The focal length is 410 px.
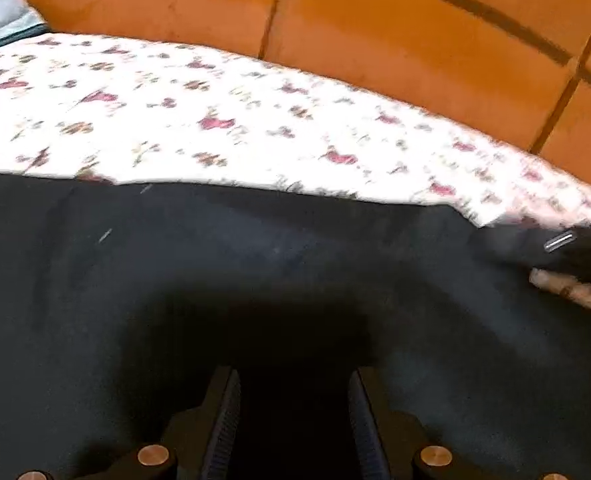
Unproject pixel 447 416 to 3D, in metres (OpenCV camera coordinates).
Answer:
(0.057, 0.064, 0.135)

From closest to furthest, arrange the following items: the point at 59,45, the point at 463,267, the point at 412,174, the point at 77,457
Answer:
the point at 77,457, the point at 463,267, the point at 412,174, the point at 59,45

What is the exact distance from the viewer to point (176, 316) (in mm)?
136

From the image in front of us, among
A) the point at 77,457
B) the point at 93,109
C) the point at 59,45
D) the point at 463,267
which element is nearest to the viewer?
the point at 77,457

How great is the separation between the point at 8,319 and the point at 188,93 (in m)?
0.27

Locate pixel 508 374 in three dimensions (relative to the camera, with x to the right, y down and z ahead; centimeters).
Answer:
(9.2, 5.6, 15.3)

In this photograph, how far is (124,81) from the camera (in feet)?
1.05

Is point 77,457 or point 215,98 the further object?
point 215,98

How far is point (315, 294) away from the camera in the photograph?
0.16 m

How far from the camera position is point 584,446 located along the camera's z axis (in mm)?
132

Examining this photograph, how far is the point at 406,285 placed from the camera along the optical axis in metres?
0.18

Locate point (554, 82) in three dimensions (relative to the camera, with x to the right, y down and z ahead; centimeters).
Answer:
(35.0, -22.0, 44.9)

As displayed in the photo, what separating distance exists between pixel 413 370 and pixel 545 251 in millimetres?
90

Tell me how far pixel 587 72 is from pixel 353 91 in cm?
34.4

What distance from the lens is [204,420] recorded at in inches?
3.45

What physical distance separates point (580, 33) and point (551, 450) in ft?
1.73

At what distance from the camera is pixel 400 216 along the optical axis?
21.4 centimetres

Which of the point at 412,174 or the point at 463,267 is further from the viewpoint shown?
the point at 412,174

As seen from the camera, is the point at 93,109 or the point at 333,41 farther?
the point at 333,41

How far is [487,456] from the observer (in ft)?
0.41

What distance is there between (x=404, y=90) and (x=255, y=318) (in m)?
0.44

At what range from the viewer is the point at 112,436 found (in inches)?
4.03

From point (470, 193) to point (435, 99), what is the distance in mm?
216
